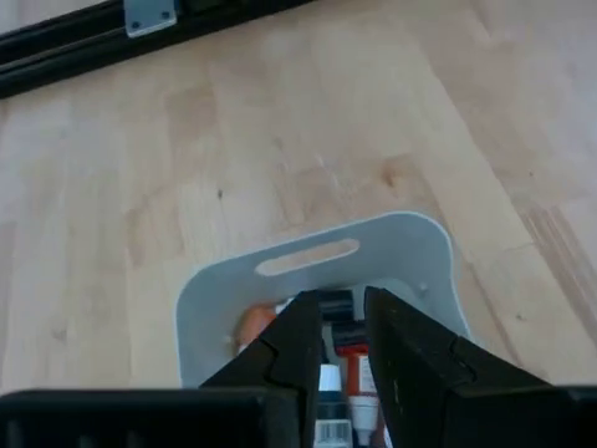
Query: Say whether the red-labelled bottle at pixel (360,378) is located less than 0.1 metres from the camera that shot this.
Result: No.
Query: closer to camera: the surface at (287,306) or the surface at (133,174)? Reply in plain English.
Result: When the surface at (287,306) and the surface at (133,174) are compared by distance to the camera, the closer is the surface at (287,306).
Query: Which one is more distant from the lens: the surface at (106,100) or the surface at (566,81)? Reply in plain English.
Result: Between the surface at (106,100) and the surface at (566,81), the greater distance from the camera belongs to the surface at (106,100).
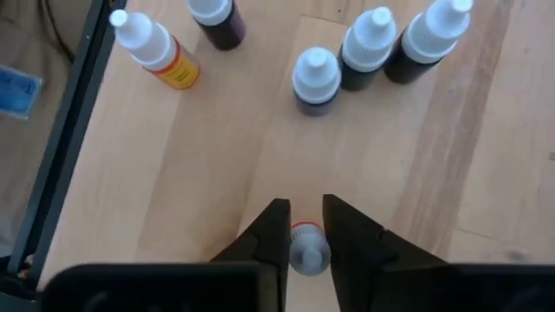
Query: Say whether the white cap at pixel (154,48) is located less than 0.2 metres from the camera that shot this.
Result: Yes.
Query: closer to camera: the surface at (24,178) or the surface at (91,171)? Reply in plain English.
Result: When the surface at (24,178) and the surface at (91,171) are compared by distance to the camera, the closer is the surface at (91,171).
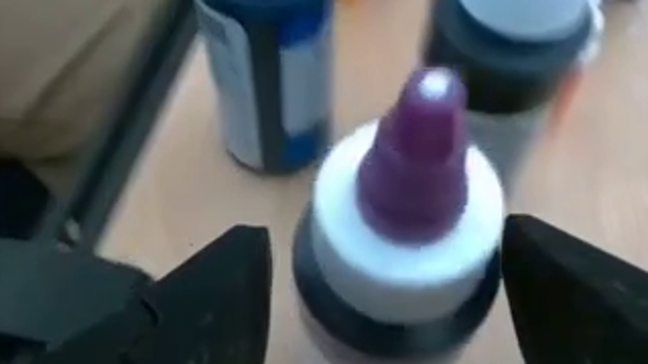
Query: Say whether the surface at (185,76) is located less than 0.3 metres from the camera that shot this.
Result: Yes.
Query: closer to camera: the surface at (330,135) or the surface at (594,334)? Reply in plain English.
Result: When the surface at (330,135) and the surface at (594,334) are compared by distance to the camera, the closer is the surface at (594,334).
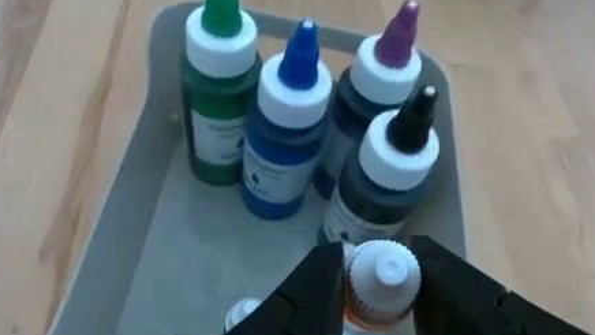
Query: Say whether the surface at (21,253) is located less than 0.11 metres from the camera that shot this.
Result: No.
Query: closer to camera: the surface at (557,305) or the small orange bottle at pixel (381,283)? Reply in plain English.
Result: When the surface at (557,305) and the small orange bottle at pixel (381,283) are compared by distance to the camera, the closer is the small orange bottle at pixel (381,283).
